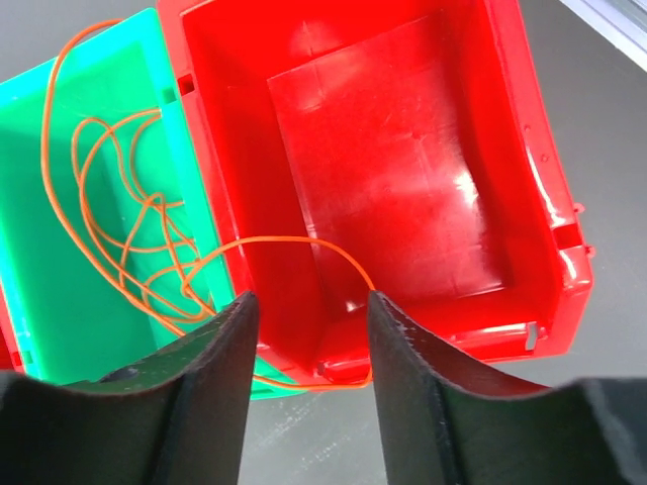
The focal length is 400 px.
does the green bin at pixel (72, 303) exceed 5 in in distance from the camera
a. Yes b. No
a. Yes
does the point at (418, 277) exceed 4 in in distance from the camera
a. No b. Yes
b. Yes
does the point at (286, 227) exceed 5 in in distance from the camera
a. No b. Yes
b. Yes
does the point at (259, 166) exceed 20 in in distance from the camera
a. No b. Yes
a. No
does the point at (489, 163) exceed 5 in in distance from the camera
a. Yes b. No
a. Yes
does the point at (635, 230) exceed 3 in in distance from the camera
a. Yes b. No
a. Yes
